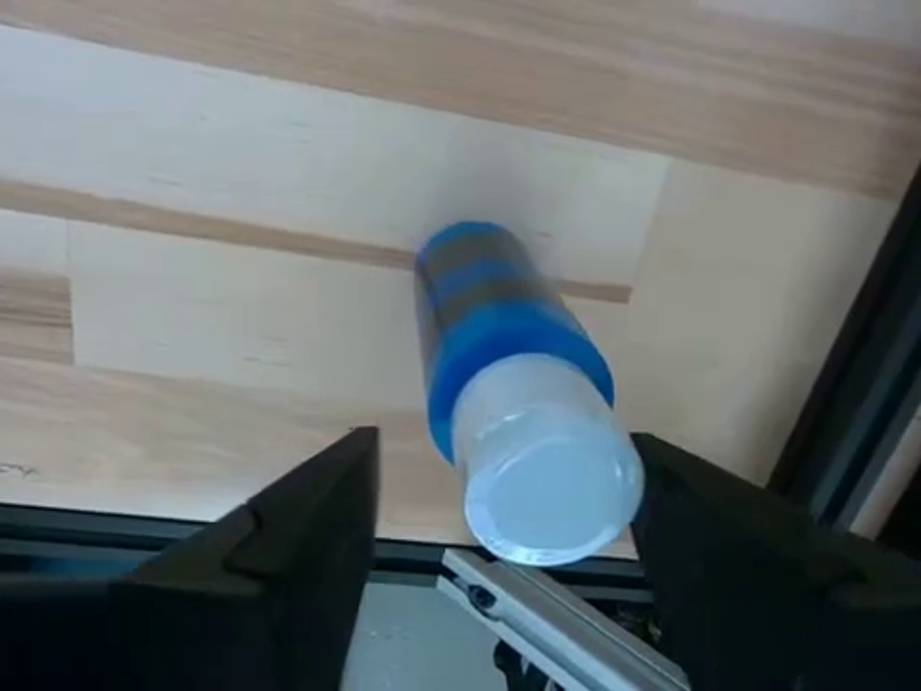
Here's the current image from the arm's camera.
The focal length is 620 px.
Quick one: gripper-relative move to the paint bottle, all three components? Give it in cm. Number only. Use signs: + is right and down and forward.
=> [0.0, -1.4, -1.7]
